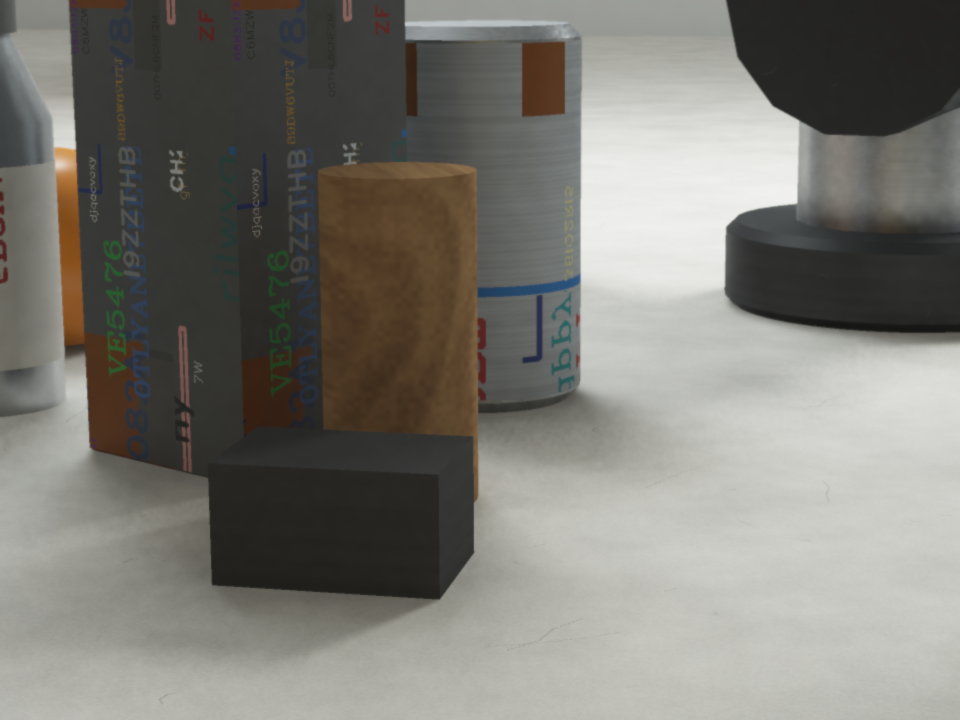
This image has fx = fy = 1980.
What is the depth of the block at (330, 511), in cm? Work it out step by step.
Actual size ≈ 6.4 cm
Opposite edges: (209, 506), (473, 518)
Size in the image = √((473 - 209)² + (518 - 506)²) = 264 px
Depth = focal length × actual size / size in the image = 1980 × 6.4 / 264 = 48.0 cm
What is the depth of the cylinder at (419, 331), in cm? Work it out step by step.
Actual size ≈ 4.1 cm
Opposite edges: (321, 332), (477, 331)
Size in the image = √((477 - 321)² + (332 - 331)²) = 156 px
Depth = focal length × actual size / size in the image = 1980 × 4.1 / 156 = 52.0 cm
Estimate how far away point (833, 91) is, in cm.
76.4
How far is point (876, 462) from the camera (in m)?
0.568
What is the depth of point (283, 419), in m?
0.552
